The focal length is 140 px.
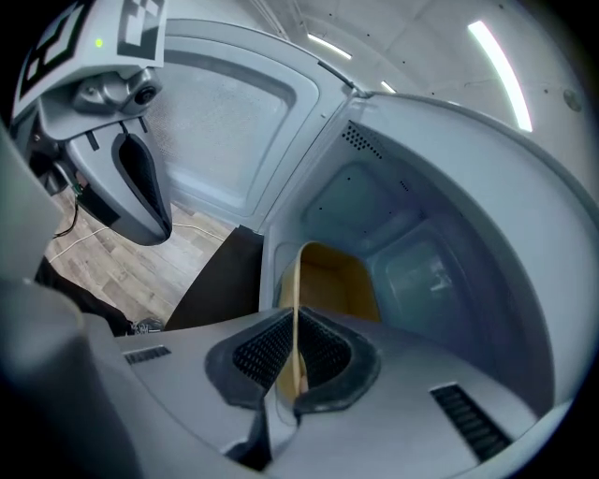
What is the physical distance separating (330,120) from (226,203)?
17.1 centimetres

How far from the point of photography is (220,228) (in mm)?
1021

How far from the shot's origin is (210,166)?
0.516 ft

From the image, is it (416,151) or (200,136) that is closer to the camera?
(416,151)

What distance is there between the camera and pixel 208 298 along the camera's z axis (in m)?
0.155

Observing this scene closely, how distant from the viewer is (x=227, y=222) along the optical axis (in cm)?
21.5

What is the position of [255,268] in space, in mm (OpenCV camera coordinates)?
(-66, 48, 214)

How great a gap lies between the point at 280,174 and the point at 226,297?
0.565 ft

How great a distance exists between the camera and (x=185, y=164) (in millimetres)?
150

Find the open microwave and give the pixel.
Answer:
(441, 187)

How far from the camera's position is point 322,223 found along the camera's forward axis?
0.239 m

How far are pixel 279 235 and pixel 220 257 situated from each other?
96 mm

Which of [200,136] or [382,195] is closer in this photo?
[200,136]

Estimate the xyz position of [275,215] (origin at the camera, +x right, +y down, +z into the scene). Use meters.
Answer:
(-0.033, -0.033, 0.204)

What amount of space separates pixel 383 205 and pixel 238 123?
0.237 meters

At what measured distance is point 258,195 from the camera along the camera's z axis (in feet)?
0.594

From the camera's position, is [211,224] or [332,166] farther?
[211,224]

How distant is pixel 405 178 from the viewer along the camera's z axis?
0.516 feet
